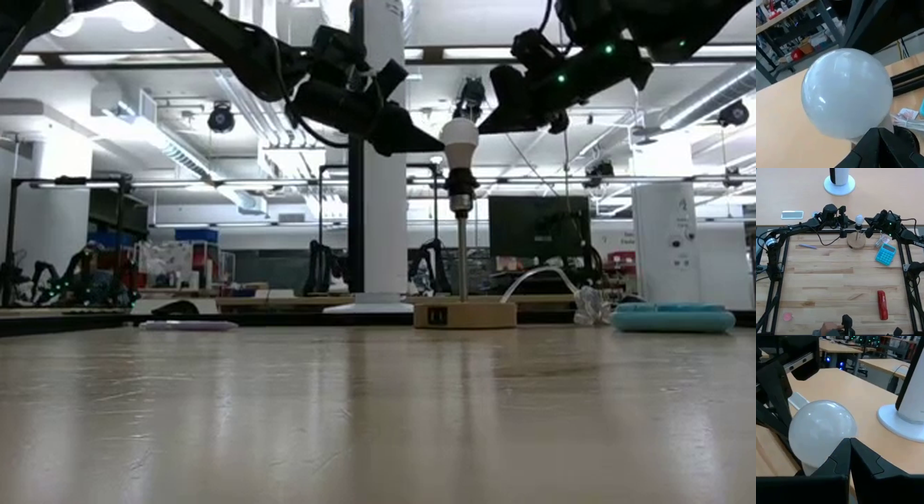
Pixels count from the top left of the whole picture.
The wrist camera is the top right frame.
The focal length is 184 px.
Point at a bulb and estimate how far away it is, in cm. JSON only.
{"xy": [847, 93], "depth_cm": 10.8}
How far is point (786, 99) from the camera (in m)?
0.829
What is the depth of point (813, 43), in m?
2.402
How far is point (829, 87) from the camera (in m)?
0.109
